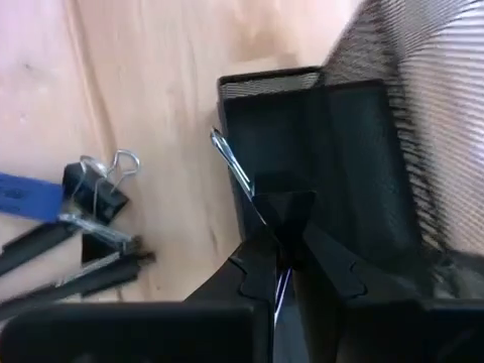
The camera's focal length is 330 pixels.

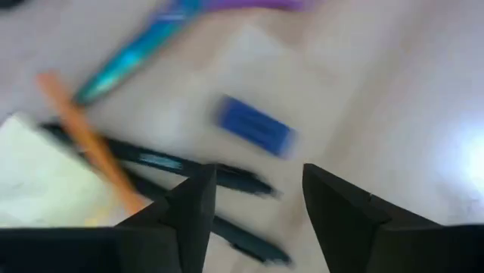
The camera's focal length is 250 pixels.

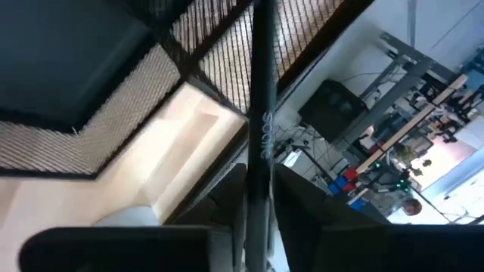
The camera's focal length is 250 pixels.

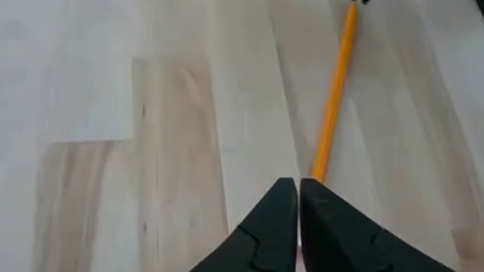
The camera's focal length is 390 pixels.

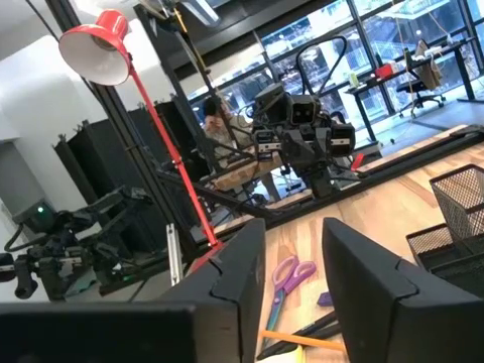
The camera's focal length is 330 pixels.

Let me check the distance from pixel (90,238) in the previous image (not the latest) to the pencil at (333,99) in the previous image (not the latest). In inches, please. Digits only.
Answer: 6.3
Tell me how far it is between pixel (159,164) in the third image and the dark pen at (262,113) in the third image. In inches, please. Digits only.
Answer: 10.7
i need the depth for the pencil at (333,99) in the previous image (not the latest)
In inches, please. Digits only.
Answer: 9.8
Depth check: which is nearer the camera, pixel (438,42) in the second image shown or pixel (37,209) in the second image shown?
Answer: pixel (37,209) in the second image shown
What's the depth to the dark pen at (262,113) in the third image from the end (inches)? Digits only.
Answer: 3.5
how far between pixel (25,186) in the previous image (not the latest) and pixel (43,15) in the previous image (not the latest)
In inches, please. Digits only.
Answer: 4.0
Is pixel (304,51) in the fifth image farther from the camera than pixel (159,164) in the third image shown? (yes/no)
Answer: yes
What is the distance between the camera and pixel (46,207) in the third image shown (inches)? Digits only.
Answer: 11.1
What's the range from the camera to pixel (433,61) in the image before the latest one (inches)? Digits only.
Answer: 11.2
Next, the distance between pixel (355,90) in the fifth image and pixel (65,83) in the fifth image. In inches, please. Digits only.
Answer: 119.7
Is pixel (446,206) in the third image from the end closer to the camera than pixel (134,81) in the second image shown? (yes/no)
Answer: no
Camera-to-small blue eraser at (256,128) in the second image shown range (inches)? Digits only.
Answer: 6.0
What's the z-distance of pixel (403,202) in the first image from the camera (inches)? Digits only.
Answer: 6.6
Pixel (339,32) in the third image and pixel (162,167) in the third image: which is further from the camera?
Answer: pixel (162,167) in the third image
